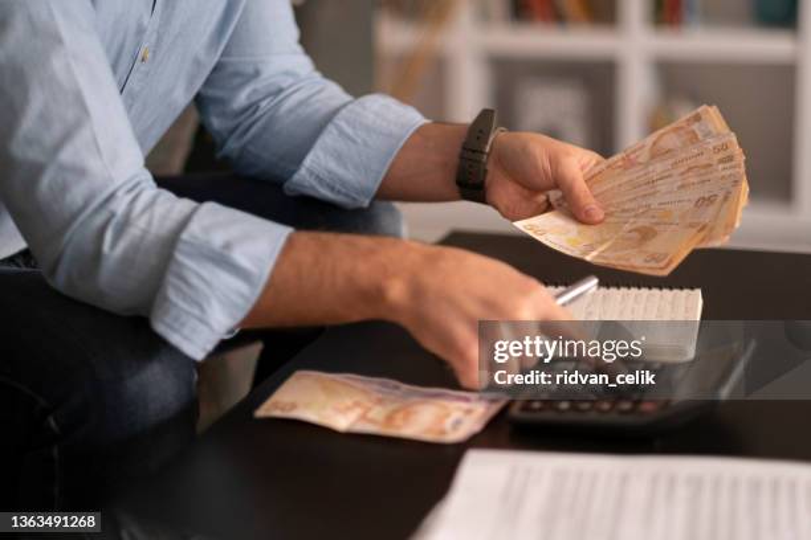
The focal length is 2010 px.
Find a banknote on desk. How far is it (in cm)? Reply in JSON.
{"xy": [382, 408], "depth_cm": 125.4}
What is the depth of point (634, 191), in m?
1.482
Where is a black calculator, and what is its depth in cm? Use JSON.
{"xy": [638, 401], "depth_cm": 121.1}
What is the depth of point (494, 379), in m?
1.257
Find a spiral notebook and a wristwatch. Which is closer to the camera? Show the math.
Spiral notebook: at (646, 311), depth ~ 138.8 cm
Wristwatch: at (476, 156), depth ~ 158.0 cm
Comparison: 138.8 < 158.0
Closer to the camera: spiral notebook
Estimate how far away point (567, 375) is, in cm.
124.6
